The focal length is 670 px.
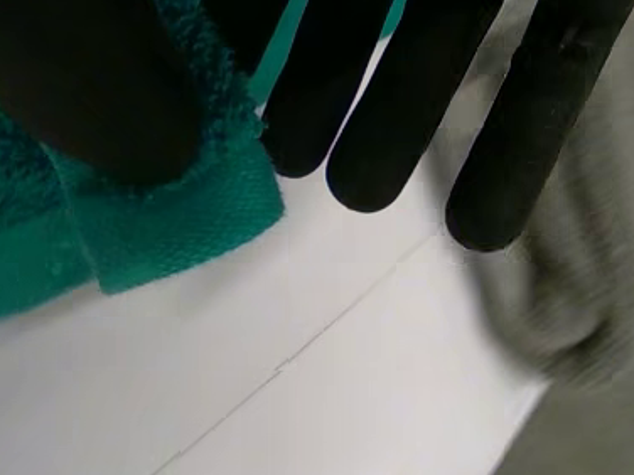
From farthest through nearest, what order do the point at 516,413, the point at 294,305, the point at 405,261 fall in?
the point at 516,413 > the point at 405,261 > the point at 294,305

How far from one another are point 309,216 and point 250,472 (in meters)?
0.09

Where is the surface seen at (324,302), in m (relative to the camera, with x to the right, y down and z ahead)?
(0.003, 0.024, 0.252)

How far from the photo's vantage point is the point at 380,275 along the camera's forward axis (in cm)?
27.7

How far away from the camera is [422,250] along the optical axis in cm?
30.1

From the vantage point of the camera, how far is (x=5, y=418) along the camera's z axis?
0.16 metres

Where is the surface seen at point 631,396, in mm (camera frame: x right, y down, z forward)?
(376, 191, 814)

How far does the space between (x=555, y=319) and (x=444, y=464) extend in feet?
0.27

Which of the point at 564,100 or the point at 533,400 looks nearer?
the point at 564,100

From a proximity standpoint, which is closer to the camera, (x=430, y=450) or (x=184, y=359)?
(x=184, y=359)

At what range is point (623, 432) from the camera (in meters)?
0.84

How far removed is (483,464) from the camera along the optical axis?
0.33 metres

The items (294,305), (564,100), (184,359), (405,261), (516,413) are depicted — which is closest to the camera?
(564,100)

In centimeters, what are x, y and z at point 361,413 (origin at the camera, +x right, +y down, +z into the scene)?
(1.7, 6.9, 26.3)

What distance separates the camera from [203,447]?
206 millimetres

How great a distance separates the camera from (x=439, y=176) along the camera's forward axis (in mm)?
314

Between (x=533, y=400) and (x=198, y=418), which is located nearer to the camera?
(x=198, y=418)

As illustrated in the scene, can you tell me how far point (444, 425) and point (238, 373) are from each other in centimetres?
12.6

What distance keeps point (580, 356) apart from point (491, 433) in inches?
2.31

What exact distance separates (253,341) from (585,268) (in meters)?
0.16

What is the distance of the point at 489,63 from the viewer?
0.30 m

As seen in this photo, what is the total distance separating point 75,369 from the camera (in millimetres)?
178
